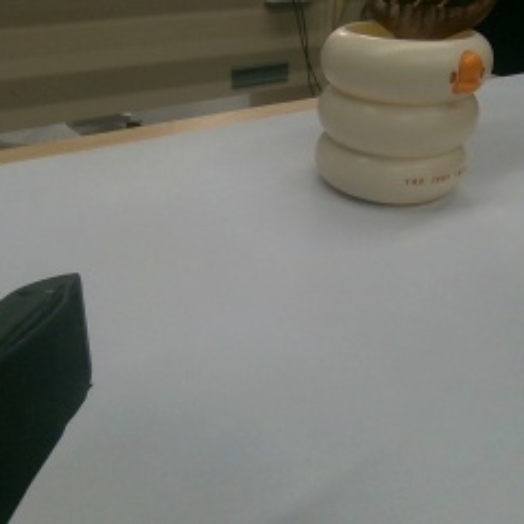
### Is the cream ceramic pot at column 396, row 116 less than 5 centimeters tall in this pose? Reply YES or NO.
NO

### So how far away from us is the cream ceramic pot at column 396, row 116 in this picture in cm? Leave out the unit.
27.5

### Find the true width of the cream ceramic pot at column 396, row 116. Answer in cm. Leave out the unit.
9.6

